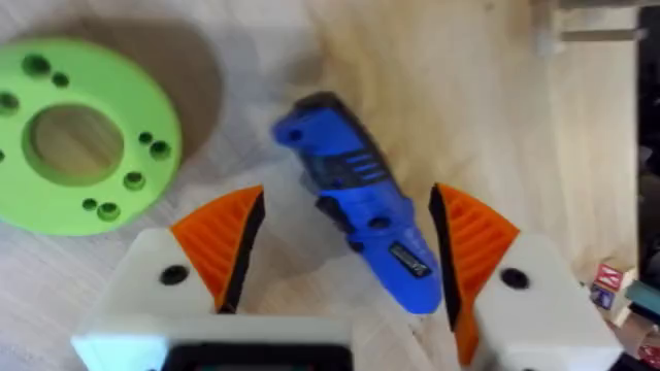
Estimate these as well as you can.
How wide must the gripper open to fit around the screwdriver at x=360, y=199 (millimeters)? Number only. 46
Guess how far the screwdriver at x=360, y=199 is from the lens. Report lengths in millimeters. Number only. 230
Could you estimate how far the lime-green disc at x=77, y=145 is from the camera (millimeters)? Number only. 184
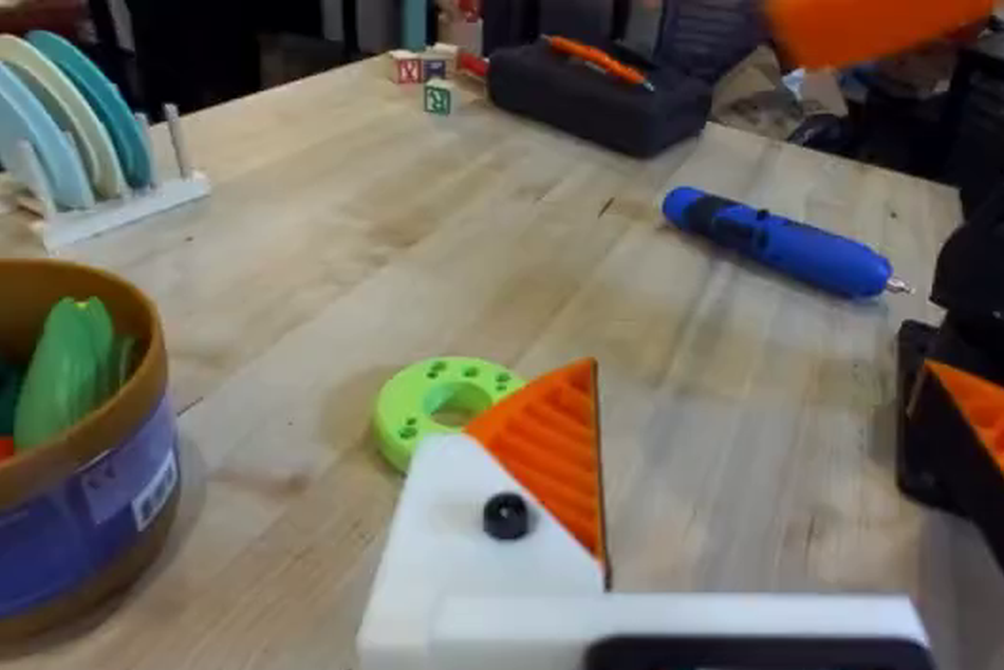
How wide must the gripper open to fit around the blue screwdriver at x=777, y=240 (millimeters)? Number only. 47
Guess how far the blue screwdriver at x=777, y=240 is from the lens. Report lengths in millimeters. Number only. 592
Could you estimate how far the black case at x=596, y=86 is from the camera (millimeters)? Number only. 765
